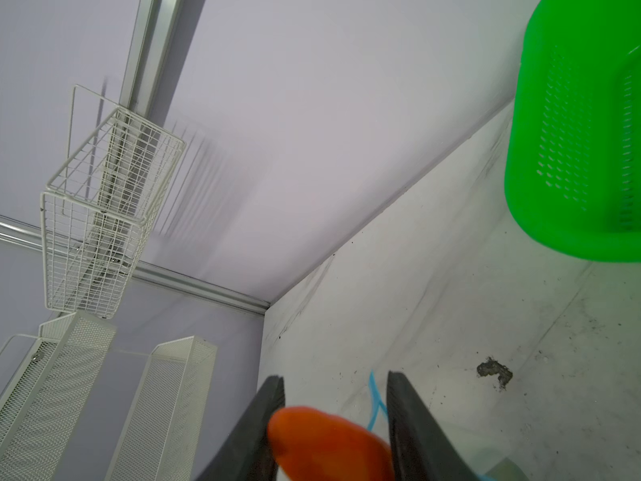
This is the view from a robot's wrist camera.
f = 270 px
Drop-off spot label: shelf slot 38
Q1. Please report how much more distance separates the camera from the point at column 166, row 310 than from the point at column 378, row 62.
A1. about 0.319 m

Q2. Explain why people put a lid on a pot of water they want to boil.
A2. A lid traps heat and steam, so the water boils sooner.

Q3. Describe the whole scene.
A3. The view is tilted, with dark gripper fingers at the bottom around a rounded orange object. A green plastic basket with small holes sits on a worn whitish surface to the right. On the left, white wire baskets and perforated white holders are mounted by metal rails on a pale wall.

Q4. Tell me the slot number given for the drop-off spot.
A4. Slot 38

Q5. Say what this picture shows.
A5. A black two-fingered gripper is at an orange, carrot-like object above a pale, scuffed surface, with a bright green basket nearby.

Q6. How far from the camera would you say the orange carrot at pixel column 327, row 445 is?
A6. about 0.074 m

